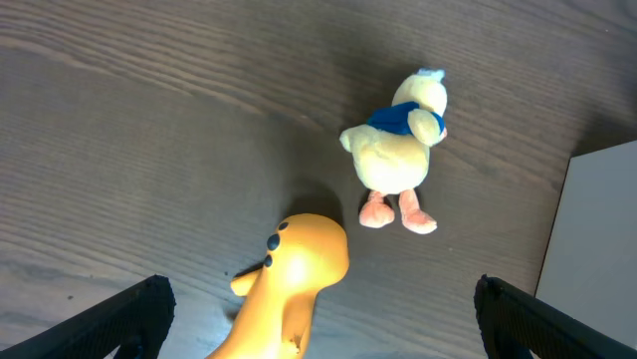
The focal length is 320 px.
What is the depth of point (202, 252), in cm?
29.8
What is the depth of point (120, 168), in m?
0.305
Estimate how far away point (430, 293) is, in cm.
30.7
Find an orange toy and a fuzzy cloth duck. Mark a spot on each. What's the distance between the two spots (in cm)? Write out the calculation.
Orange toy: at (306, 263), depth ≈ 24.2 cm
Fuzzy cloth duck: at (388, 144), depth ≈ 26.0 cm
Gap across the image ≈ 11.2 cm
Depth gap = 26.0 − 24.2 = 1.8 cm
Straight-line distance = √(gap across the image² + depth gap²) = √(11.2² + 1.8²) = 11.3 cm
